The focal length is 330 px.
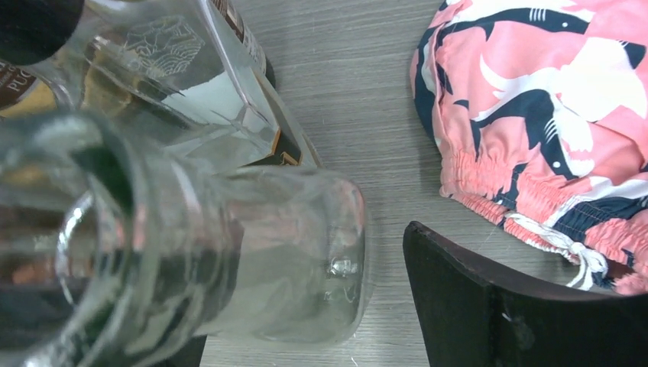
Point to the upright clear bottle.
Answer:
(252, 251)

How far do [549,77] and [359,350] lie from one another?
0.786ft

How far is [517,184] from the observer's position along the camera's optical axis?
22.9cm

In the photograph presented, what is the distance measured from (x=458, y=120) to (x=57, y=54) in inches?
8.29

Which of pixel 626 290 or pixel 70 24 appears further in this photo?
pixel 626 290

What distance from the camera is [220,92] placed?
119 mm

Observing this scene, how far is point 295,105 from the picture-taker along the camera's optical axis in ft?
1.018

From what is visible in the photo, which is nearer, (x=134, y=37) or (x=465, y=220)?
(x=134, y=37)

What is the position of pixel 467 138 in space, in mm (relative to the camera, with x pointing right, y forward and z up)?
(97, 218, 32)

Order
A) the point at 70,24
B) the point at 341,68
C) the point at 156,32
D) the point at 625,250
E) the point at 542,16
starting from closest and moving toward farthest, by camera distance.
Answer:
the point at 70,24
the point at 156,32
the point at 625,250
the point at 542,16
the point at 341,68

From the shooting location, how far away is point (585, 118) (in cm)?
21.8

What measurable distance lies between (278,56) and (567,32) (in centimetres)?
23.3

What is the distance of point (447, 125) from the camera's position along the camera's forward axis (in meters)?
0.223

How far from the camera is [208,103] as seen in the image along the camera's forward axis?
0.392ft

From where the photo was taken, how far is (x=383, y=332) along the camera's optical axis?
26.2 centimetres

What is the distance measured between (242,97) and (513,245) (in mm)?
234

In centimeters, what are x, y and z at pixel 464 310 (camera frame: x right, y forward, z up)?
(3.9, 8.8, -3.3)

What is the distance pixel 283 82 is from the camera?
317mm
